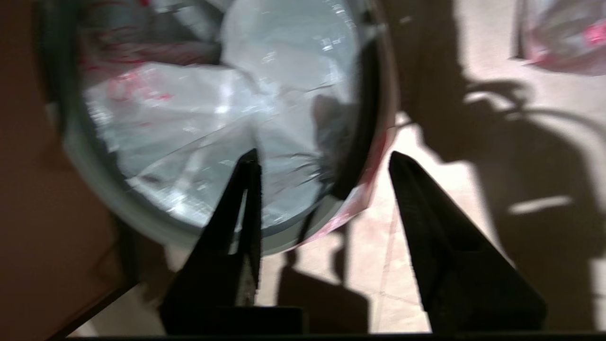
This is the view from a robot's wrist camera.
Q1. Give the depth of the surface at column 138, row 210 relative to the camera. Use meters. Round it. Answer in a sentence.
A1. The distance from the camera to the surface at column 138, row 210 is 0.27 m.

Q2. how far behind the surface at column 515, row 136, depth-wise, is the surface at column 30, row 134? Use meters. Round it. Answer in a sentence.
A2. Subtracting the depth of the surface at column 515, row 136 from that of the surface at column 30, row 134 gives 0.15 m.

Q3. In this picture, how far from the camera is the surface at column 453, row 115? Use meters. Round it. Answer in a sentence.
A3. The surface at column 453, row 115 has a depth from the camera of 0.41 m.

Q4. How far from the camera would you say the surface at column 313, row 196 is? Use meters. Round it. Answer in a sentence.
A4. The surface at column 313, row 196 has a depth from the camera of 0.23 m.

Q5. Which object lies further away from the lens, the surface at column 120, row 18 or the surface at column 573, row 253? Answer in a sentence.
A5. Of the surface at column 120, row 18 and the surface at column 573, row 253, the more remote from the camera is the surface at column 573, row 253.

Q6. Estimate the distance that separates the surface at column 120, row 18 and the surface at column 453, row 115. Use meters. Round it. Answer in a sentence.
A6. The distance from the surface at column 120, row 18 to the surface at column 453, row 115 is 0.39 m.

